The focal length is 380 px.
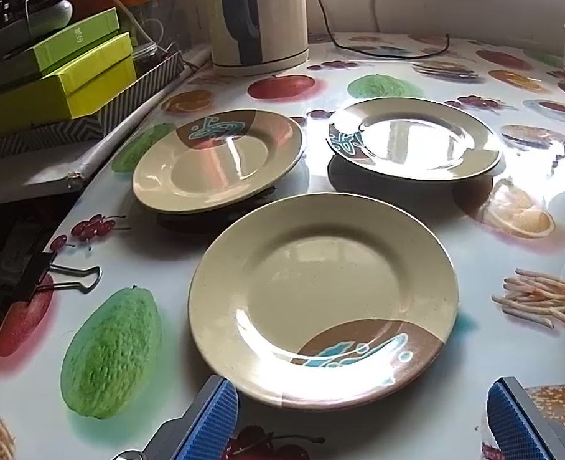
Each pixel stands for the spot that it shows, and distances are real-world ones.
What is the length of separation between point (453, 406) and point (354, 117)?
10.32 inches

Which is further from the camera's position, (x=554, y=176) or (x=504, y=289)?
(x=554, y=176)

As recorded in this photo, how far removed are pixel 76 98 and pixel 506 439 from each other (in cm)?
54.1

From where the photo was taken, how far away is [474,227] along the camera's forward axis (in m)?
0.236

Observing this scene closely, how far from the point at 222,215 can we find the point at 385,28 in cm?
58.9

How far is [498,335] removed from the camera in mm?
175

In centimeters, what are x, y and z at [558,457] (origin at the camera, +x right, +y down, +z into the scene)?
(5.7, 4.8, 5.5)

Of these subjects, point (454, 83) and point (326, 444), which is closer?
point (326, 444)

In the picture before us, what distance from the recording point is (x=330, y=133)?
307mm

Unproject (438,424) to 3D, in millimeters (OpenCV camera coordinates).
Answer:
(69, 88, 147)

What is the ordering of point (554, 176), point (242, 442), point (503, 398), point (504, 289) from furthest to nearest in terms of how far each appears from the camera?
point (554, 176), point (504, 289), point (242, 442), point (503, 398)

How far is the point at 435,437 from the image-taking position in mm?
143

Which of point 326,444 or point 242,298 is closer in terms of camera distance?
point 326,444

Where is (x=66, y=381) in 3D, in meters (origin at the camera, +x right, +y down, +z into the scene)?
(-0.139, 0.085, 0.197)

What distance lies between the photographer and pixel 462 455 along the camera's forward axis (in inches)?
5.25

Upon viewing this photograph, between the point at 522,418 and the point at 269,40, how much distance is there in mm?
512

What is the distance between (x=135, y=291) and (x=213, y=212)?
8.2cm

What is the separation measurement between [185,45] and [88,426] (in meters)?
0.718

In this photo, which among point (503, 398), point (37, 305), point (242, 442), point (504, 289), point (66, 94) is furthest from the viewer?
point (66, 94)

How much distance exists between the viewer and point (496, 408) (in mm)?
87

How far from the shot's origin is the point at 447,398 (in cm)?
15.5

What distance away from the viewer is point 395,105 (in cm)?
34.8

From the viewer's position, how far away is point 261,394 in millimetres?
160
